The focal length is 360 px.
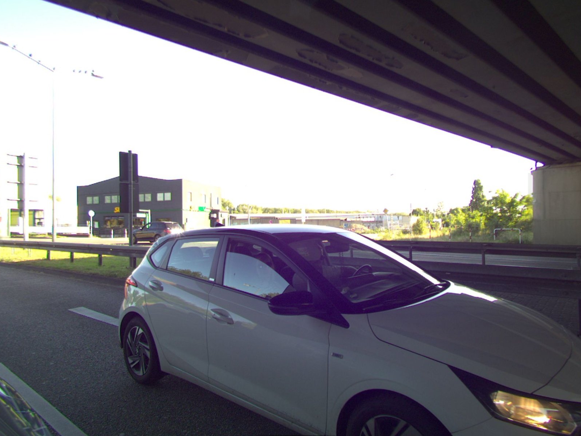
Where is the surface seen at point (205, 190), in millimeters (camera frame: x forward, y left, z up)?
(53763, 12562, 3990)

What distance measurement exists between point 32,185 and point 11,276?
12849 millimetres

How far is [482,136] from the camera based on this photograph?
15.0 metres

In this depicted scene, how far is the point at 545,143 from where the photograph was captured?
59.6ft

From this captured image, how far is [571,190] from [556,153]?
271 cm

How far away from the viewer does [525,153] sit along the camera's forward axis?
1840cm

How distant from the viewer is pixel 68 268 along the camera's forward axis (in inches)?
440

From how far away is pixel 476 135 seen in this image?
586 inches

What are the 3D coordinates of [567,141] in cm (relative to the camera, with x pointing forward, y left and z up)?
(1629, -1267, 337)

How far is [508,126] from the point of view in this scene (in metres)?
15.1

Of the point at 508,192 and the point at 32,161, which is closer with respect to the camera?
the point at 32,161

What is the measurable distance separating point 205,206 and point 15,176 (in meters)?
32.7

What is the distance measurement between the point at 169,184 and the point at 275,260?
4756 centimetres

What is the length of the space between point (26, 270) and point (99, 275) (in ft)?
15.6

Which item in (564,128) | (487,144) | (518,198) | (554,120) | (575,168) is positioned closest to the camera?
(554,120)

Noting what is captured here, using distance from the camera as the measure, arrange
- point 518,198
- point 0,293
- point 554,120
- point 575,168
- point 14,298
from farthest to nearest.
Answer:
point 518,198 > point 575,168 > point 554,120 > point 0,293 > point 14,298

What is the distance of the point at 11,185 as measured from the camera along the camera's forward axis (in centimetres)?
2092

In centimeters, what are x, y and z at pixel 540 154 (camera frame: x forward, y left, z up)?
(2063, -1444, 358)

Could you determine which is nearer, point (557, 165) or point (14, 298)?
point (14, 298)

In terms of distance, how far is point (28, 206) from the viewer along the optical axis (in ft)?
70.8

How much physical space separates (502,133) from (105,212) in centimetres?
5118

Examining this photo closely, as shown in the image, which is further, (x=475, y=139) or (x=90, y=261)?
(x=475, y=139)

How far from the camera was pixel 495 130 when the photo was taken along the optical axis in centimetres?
1423
